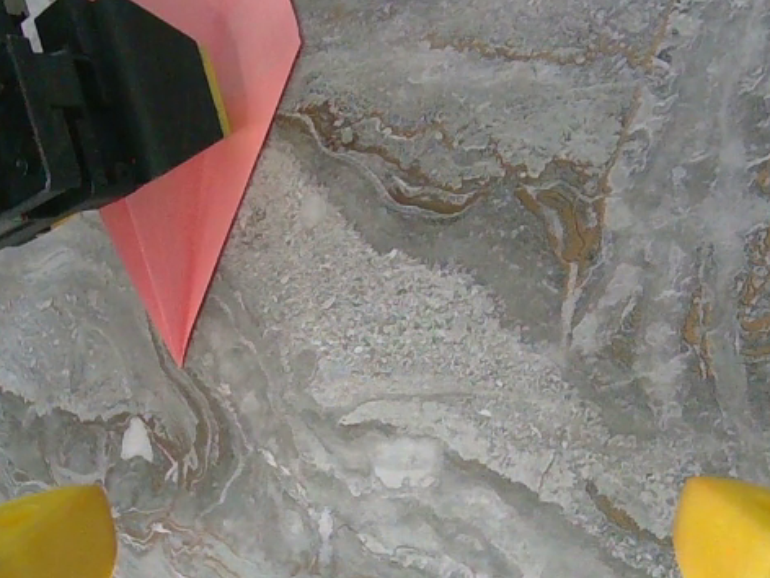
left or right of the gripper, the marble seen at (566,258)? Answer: right
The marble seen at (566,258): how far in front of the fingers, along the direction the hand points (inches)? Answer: 3.5
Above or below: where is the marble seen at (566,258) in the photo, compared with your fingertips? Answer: above
